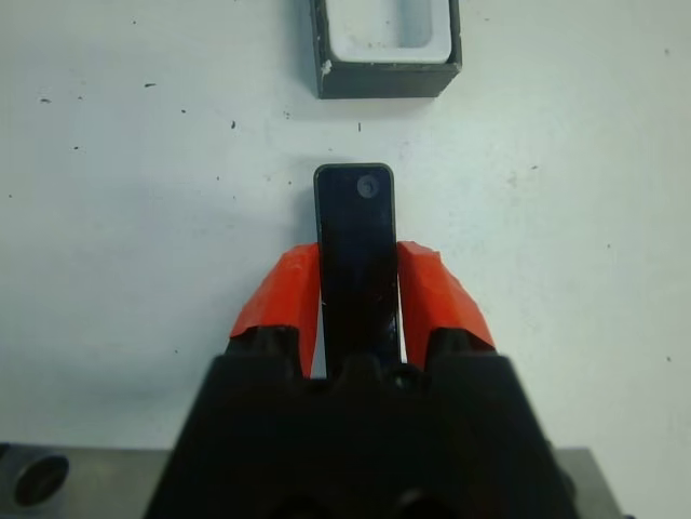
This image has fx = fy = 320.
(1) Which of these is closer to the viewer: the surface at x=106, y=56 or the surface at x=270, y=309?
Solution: surface at x=270, y=309
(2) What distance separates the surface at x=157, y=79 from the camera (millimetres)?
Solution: 114
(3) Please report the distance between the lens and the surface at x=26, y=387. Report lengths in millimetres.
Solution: 117
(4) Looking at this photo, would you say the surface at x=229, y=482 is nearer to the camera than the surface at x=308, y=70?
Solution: yep
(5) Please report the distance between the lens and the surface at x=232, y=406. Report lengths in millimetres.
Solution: 52
